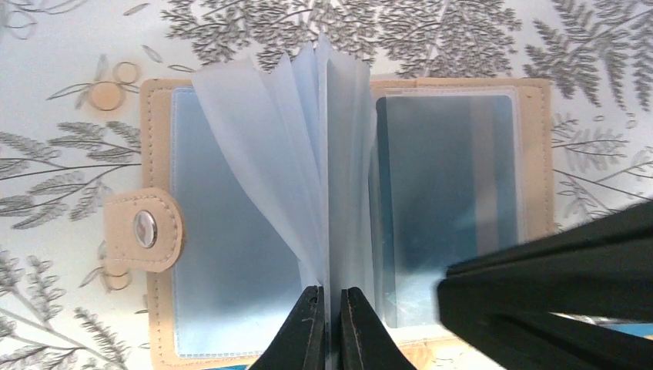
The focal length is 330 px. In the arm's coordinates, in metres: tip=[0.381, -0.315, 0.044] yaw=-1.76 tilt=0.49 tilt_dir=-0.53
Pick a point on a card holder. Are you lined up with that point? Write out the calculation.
Card holder: at (157, 256)
Going straight down, the gripper lands at: (323, 283)
Gap right in the picture ≈ -0.060 m
Gap up in the picture ≈ 0.009 m
Picture right, in the arm's axes = (cos(yaw), sin(yaw)) = (cos(-1.76), sin(-1.76)) = (-0.188, -0.982)
Picture up, in the arm's axes = (-sin(yaw), cos(yaw)) = (0.982, -0.188)
Move = gap right × picture right + gap up × picture up = -0.060 × (-0.188, -0.982) + 0.009 × (0.982, -0.188) = (0.020, 0.057) m
Target = tip + move = (0.381, -0.315) + (0.020, 0.057) = (0.401, -0.258) m
Distance to move = √(0.020² + 0.057²) = 0.060 m
Lined up (within 0.02 m)? 0.060 ≥ 0.02, so no
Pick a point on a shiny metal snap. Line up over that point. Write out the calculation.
Shiny metal snap: at (143, 220)
Going straight down, the gripper lands at: (323, 283)
Gap right in the picture ≈ -0.063 m
Gap up in the picture ≈ 0.022 m
Picture right, in the arm's axes = (cos(yaw), sin(yaw)) = (cos(-1.76), sin(-1.76)) = (-0.188, -0.982)
Picture up, in the arm's axes = (-sin(yaw), cos(yaw)) = (0.982, -0.188)
Move = gap right × picture right + gap up × picture up = -0.063 × (-0.188, -0.982) + 0.022 × (0.982, -0.188) = (0.033, 0.058) m
Target = tip + move = (0.381, -0.315) + (0.033, 0.058) = (0.414, -0.257) m
Distance to move = √(0.033² + 0.058²) = 0.067 m
Lined up to begin with (within 0.02 m)? 0.067 ≥ 0.02, so no
